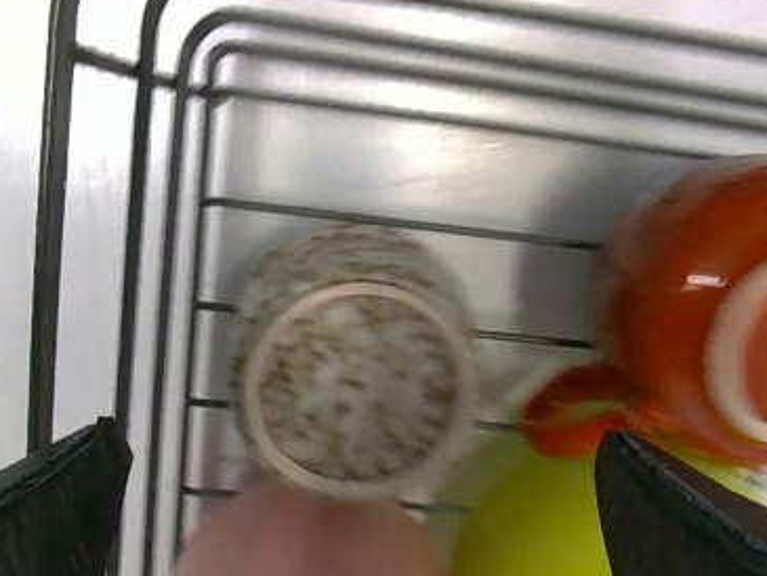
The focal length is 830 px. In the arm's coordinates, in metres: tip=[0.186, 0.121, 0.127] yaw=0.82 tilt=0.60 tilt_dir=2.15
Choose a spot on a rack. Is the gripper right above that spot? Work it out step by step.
Rack: at (291, 97)
Going straight down, the gripper lands at: (332, 348)
Gap right in the image ~ -0.007 m
Gap up in the image ~ 0.059 m
Image right, in the arm's axes = (cos(yaw), sin(yaw)) = (cos(0.82), sin(0.82)) = (0.682, 0.731)
Image up, in the arm's axes = (-sin(yaw), cos(yaw)) = (-0.731, 0.682)
Move = gap right * image right + gap up * image up = -0.007 * (0.682, 0.731) + 0.059 * (-0.731, 0.682) = (-0.048, 0.035) m
Goal = tip + move = (0.186, 0.121) + (-0.048, 0.035) = (0.138, 0.156) m
Length of the move = sqrt((-0.048)**2 + 0.035**2) = 0.059 m
Lined up (within 0.02 m)? 0.059 >= 0.02, so no
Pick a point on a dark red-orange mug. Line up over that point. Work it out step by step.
Dark red-orange mug: at (765, 293)
Going straight down, the gripper lands at: (332, 348)
Gap right in the image ~ 0.098 m
Gap up in the image ~ 0.017 m
Image right, in the arm's axes = (cos(yaw), sin(yaw)) = (cos(0.82), sin(0.82)) = (0.682, 0.731)
Image up, in the arm's axes = (-sin(yaw), cos(yaw)) = (-0.731, 0.682)
Move = gap right * image right + gap up * image up = 0.098 * (0.682, 0.731) + 0.017 * (-0.731, 0.682) = (0.054, 0.083) m
Goal = tip + move = (0.186, 0.121) + (0.054, 0.083) = (0.240, 0.204) m
Length of the move = sqrt(0.054**2 + 0.083**2) = 0.099 m
Lined up to begin with (within 0.02 m)? 0.099 >= 0.02, so no
